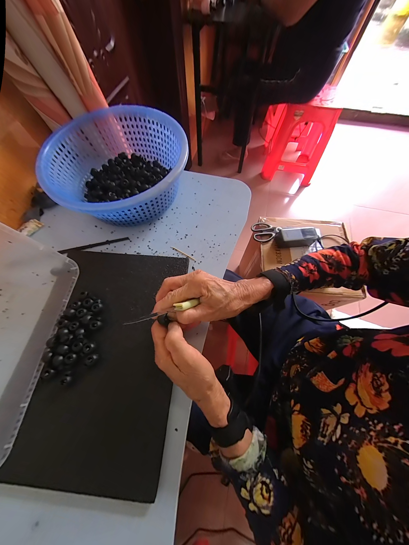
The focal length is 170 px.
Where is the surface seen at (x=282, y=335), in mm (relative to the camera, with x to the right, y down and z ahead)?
(187, 149, 415)

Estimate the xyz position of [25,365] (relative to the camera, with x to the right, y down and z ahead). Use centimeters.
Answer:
(-27.6, 14.4, 26.9)

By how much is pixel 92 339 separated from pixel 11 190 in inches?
14.72

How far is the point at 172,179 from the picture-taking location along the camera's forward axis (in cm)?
29.8

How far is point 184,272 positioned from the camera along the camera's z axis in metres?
0.332

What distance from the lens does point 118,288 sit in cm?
32.6

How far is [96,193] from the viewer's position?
0.377m

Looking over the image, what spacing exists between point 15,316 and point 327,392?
52.1cm

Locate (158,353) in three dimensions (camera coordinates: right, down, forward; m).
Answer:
(-0.057, 0.102, 0.219)

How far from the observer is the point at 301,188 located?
4.826 feet

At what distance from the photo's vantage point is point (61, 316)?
0.973 ft

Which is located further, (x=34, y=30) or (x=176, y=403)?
(x=34, y=30)

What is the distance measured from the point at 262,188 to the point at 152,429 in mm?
1600

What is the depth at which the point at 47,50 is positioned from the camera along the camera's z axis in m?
0.305

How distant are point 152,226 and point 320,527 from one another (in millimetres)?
494

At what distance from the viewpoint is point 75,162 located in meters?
0.392

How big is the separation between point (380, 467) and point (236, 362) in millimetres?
800

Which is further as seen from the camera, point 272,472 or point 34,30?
point 34,30

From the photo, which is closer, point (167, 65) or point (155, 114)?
point (155, 114)

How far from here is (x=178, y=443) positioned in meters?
0.238

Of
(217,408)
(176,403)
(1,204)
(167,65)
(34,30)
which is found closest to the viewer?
(217,408)

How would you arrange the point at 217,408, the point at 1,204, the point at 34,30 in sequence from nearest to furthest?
the point at 217,408, the point at 34,30, the point at 1,204

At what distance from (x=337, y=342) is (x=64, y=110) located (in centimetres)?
71.4
